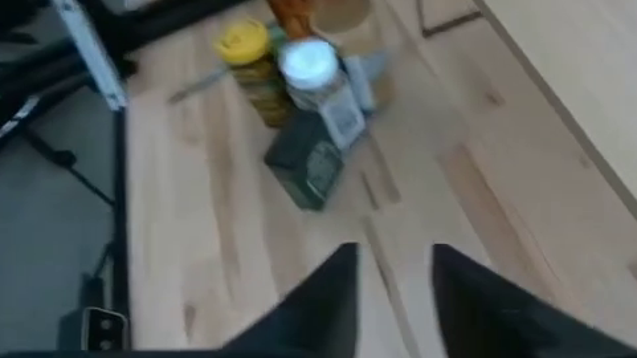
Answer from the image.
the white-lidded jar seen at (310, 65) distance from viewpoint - 34.9 centimetres
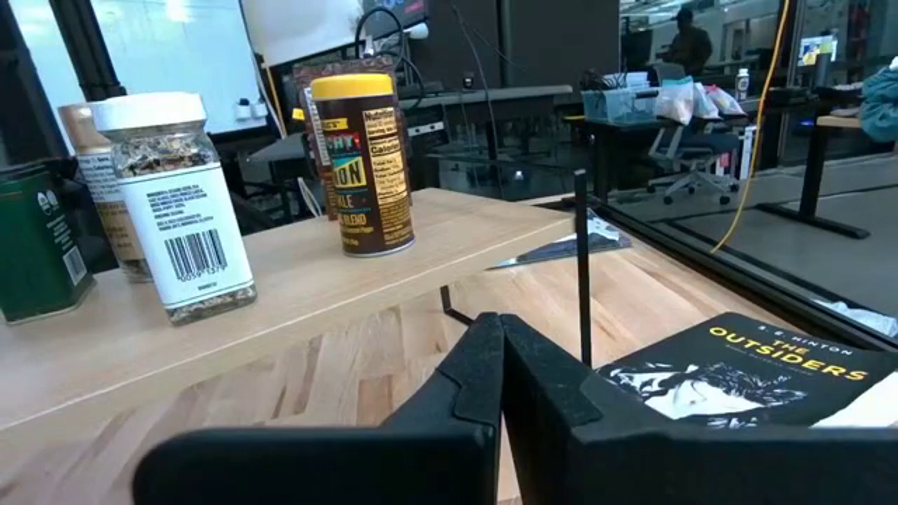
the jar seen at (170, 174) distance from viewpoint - 21.6 centimetres
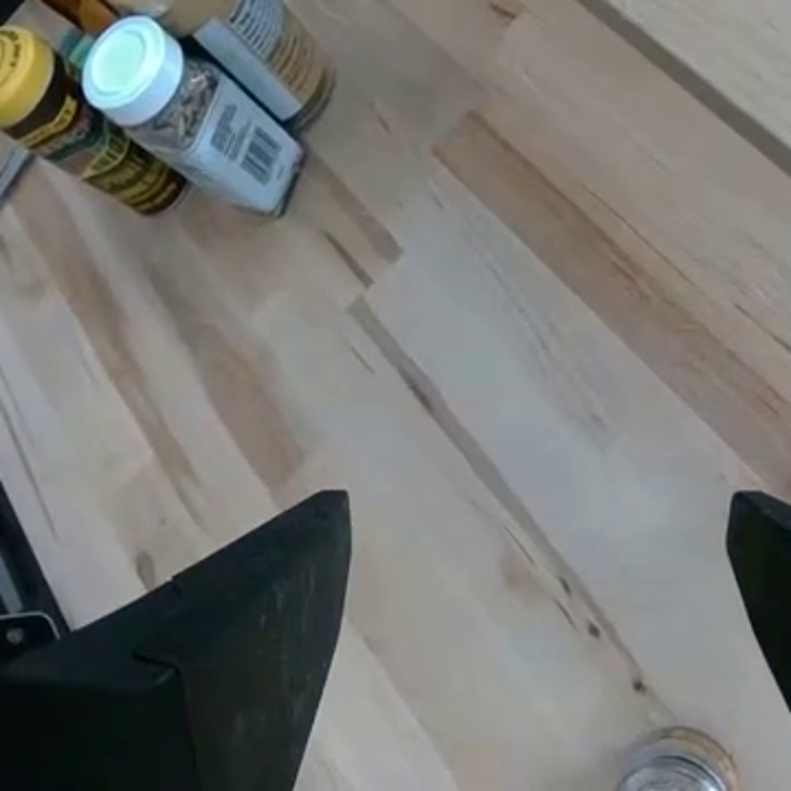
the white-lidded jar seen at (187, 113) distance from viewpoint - 31.8 centimetres
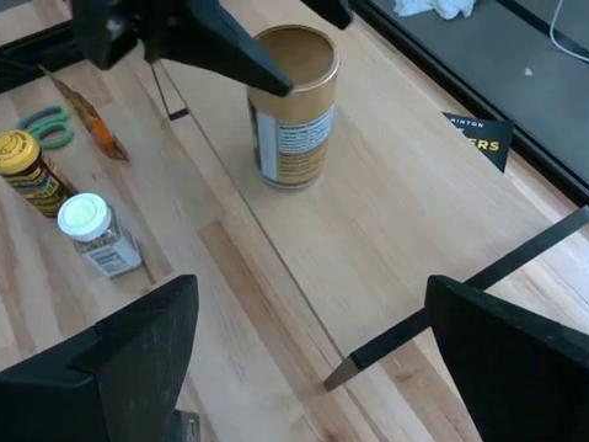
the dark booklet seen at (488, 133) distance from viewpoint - 49.8 centimetres
